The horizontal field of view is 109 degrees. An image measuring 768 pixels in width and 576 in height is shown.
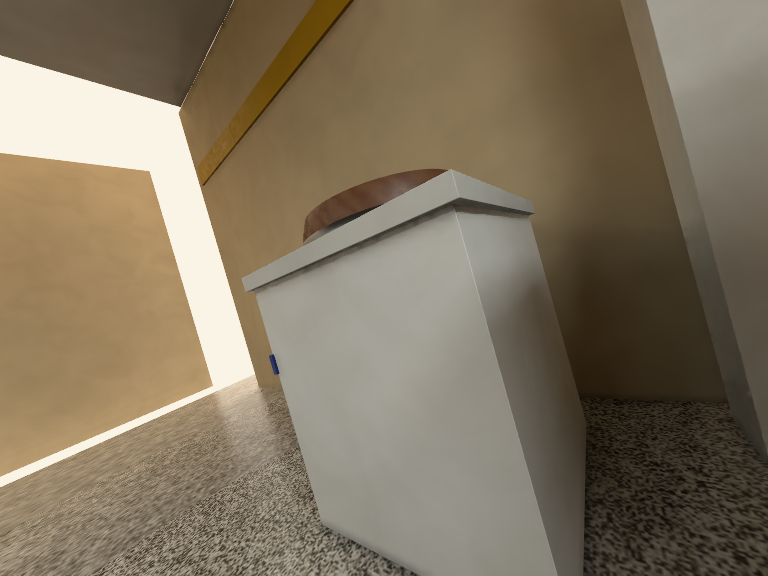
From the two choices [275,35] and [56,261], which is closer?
[275,35]

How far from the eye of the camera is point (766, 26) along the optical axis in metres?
0.605

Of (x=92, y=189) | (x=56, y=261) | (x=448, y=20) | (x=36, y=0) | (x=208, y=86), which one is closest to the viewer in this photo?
(x=448, y=20)

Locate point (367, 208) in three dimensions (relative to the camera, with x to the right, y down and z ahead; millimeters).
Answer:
(-39, -190, 657)

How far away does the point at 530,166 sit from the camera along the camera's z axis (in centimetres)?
120.8

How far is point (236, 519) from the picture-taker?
3.625 feet

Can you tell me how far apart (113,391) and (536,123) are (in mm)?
4765

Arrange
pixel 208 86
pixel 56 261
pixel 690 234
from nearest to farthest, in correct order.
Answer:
pixel 690 234 → pixel 208 86 → pixel 56 261

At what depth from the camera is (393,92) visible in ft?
5.007

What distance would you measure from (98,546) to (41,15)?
336.6cm

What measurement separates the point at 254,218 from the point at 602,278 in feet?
8.643

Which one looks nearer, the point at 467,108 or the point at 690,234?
the point at 690,234

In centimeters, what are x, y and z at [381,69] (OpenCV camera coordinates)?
(-1.4, -122.8, 154.4)

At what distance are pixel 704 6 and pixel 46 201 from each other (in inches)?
207.45

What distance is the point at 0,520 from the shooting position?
1683mm

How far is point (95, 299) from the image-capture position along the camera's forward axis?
10.779 ft

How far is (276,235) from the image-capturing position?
242.0 cm

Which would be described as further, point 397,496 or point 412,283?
point 397,496

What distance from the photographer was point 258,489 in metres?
1.259

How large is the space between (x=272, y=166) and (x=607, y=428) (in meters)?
2.648

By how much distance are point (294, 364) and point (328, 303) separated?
289mm

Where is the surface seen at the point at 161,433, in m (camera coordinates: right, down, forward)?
(-2.014, 1.317, 2.487)

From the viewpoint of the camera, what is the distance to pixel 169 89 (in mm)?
2795
